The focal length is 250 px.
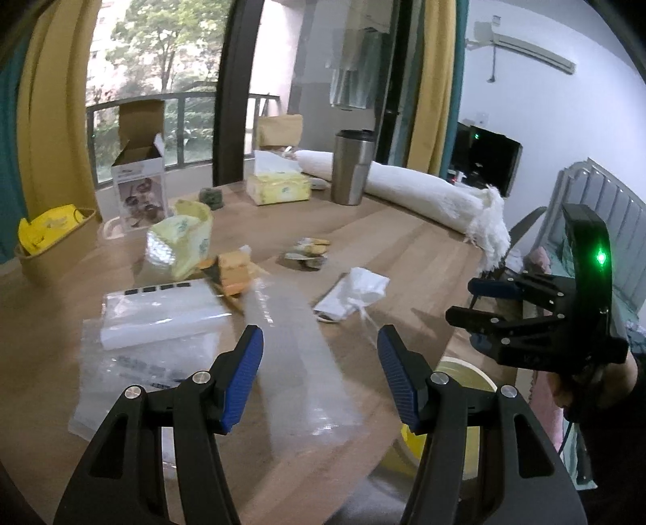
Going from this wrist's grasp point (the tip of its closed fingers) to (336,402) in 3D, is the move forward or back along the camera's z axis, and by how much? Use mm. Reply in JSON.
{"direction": "forward", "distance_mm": 42}

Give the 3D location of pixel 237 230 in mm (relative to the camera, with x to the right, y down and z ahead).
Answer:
(-134, -55, 388)

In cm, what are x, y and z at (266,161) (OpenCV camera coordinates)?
(-11.7, -22.3, 50.5)

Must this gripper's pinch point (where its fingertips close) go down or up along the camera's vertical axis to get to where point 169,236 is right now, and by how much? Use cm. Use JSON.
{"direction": "up", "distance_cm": 6.6}

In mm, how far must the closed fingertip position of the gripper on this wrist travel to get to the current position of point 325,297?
137

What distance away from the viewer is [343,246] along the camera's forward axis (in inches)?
15.05

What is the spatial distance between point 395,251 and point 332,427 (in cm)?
29.8

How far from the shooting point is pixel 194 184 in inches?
68.98

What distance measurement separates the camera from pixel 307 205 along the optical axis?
20.05 inches

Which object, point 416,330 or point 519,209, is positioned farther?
point 519,209

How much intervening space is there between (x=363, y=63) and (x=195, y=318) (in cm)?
200.4

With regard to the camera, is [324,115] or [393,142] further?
[324,115]

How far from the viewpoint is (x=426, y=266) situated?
0.364 metres

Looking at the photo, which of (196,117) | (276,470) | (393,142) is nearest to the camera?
(276,470)

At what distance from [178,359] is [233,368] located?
13.4cm

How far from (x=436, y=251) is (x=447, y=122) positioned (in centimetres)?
83.2

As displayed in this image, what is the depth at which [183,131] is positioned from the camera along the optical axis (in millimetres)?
1591

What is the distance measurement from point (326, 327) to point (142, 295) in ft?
0.596

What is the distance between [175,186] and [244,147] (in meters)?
1.407

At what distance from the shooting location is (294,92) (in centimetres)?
193.2

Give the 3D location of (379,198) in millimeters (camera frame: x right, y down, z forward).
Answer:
(152, -168, 614)

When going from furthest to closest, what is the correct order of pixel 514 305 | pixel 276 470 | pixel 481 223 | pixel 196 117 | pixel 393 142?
pixel 196 117, pixel 514 305, pixel 393 142, pixel 481 223, pixel 276 470

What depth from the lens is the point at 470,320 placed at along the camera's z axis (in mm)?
177

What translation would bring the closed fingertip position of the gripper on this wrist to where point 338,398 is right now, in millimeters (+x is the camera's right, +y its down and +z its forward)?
(15, 71, 45)

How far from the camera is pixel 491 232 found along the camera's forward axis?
433mm

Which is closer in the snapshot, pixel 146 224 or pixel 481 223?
pixel 146 224

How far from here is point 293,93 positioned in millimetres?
1927
